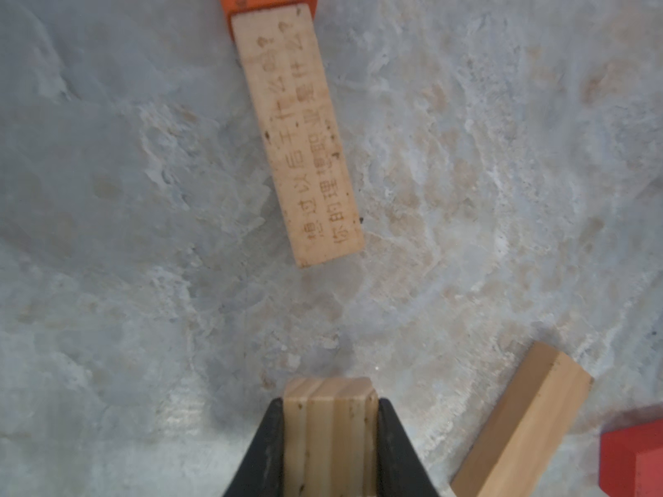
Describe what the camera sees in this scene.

The camera looks down at a mottled grey surface with several blocks on it. A tan block with Chinese writing lies near the top, touching or close to an orange piece, and a plain tan block and a red block are at the lower right. Another tan block is between the dark gripper fingers at the bottom edge.

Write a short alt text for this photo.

Top-down view of wooden and coloured blocks on a mottled grey surface, with a gripper at the bottom edge.

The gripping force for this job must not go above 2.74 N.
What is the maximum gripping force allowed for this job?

2.74 N

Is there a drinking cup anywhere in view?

No, there isn't one.

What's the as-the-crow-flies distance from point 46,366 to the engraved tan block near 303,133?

Approx. 111 mm

